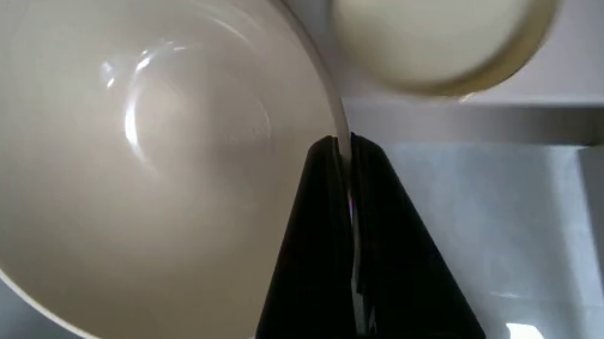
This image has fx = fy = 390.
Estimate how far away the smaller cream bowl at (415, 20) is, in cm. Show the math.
True size ≈ 15.5 cm
Edges: (332, 20), (551, 20)
Size in the image = 551 - 332 = 219 px
Depth = focal length * true size / size in the image = 390 * 15.5 / 219 = 27.6 cm
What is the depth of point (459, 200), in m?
0.66
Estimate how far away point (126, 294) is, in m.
0.17
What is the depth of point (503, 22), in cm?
28.1
